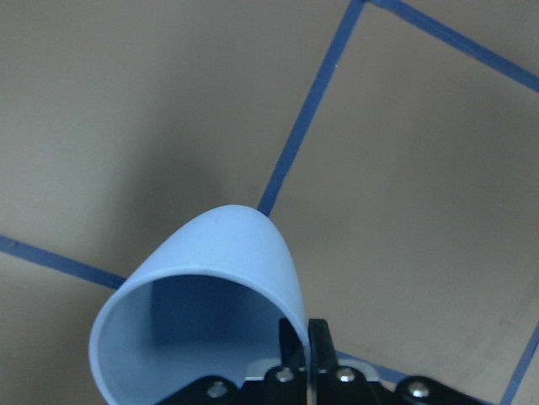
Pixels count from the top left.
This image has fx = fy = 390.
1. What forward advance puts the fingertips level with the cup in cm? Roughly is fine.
5 centimeters
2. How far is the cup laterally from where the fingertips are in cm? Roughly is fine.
5 centimeters left
